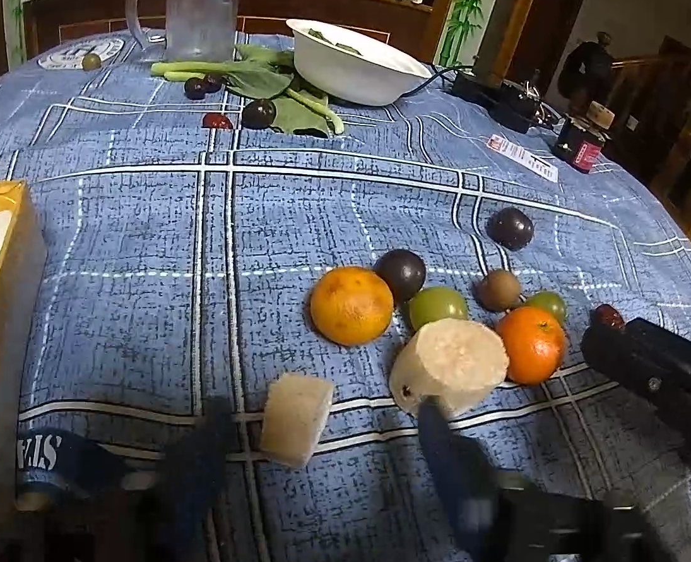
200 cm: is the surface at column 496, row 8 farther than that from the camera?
nope
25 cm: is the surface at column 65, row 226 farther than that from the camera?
nope
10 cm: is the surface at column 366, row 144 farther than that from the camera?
yep
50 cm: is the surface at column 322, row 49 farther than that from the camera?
nope
